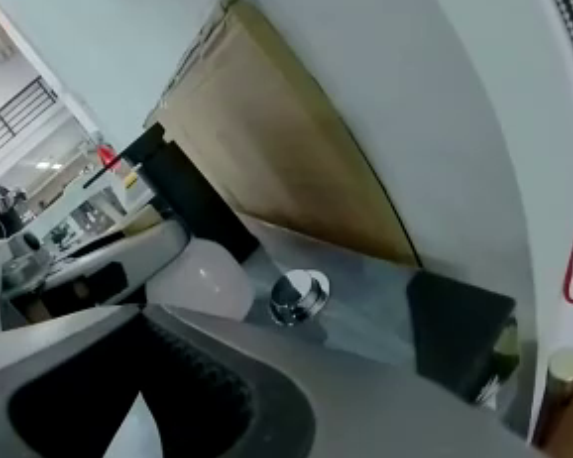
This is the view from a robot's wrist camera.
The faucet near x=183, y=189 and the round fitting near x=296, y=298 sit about 148 mm from each other.
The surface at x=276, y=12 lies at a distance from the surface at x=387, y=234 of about 173 mm.
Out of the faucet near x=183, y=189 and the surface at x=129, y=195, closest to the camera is the faucet near x=183, y=189.
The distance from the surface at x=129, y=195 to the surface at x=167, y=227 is 1218 mm.
